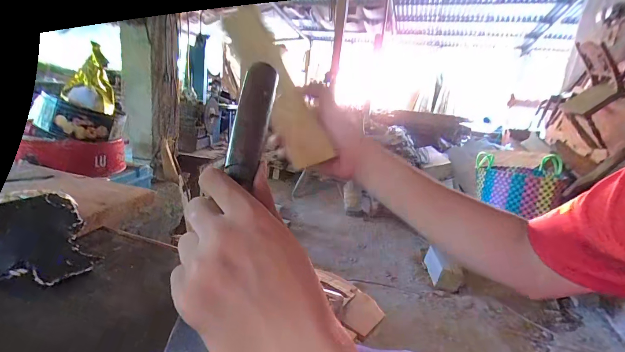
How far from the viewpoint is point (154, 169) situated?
3.714 ft

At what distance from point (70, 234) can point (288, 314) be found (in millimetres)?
303

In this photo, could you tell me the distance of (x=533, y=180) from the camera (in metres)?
1.633

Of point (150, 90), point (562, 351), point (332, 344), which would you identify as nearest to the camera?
point (332, 344)

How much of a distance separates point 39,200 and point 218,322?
0.320 m

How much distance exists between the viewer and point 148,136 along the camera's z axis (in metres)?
1.075

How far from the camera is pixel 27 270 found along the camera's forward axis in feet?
0.944

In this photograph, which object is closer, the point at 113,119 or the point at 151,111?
the point at 113,119

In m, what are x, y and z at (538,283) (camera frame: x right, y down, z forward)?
(0.278, 0.132, 0.374)

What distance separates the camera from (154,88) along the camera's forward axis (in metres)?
1.058

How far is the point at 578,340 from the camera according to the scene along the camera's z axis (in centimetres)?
126.7

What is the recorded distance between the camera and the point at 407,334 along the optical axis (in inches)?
55.54

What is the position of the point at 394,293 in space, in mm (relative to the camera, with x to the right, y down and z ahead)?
(428, 618, 1596)

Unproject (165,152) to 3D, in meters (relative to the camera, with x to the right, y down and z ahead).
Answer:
(-0.531, -0.084, 1.105)

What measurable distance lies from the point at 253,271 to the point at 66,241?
0.277 metres

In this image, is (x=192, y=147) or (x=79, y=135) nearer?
(x=79, y=135)

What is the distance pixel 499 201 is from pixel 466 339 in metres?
0.763

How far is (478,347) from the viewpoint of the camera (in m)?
1.344

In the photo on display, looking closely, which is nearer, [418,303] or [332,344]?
[332,344]

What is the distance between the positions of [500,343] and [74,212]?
162.9cm

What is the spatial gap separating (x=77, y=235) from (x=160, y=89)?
86.6 cm

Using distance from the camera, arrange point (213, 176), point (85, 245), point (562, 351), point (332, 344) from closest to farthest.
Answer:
1. point (332, 344)
2. point (213, 176)
3. point (85, 245)
4. point (562, 351)

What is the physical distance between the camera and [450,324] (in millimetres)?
1422
